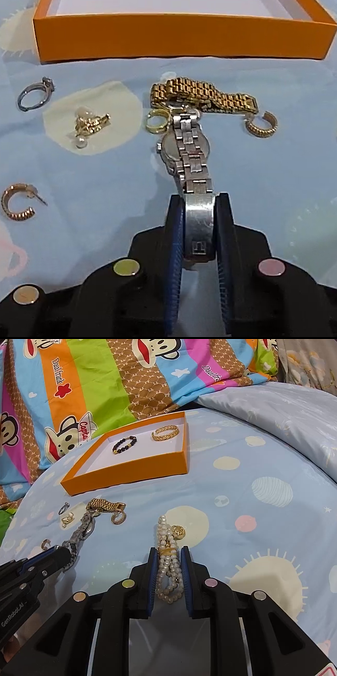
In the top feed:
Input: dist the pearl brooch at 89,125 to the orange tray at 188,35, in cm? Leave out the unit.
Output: 8.2
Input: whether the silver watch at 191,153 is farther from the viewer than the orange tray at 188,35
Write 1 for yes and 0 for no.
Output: 0
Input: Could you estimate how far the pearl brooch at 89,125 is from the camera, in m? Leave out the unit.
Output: 0.165
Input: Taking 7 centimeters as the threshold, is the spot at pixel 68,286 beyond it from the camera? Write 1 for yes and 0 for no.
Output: 1
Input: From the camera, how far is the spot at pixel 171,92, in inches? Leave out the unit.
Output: 6.8
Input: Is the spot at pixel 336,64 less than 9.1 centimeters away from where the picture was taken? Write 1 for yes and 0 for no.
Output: 0
